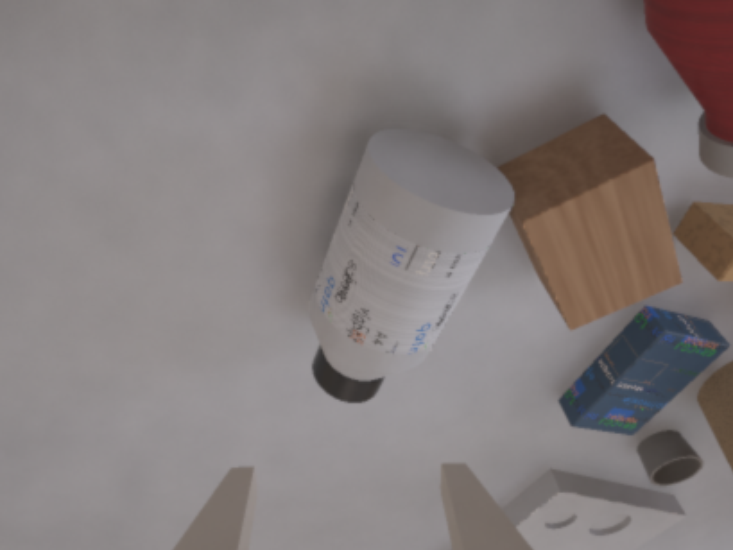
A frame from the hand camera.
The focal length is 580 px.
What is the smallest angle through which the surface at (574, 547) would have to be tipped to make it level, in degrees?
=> approximately 0 degrees
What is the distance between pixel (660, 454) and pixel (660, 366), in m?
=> approximately 0.097 m
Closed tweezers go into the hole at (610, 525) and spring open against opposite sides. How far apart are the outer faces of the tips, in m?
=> approximately 0.029 m
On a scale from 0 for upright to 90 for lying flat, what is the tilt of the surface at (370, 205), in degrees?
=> approximately 25 degrees
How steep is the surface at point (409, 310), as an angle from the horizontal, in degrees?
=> approximately 3 degrees
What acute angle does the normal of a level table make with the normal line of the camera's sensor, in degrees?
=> approximately 43 degrees
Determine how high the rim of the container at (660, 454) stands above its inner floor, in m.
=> approximately 0.016 m
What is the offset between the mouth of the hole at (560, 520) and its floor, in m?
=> approximately 0.003 m
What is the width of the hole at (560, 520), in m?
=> approximately 0.021 m
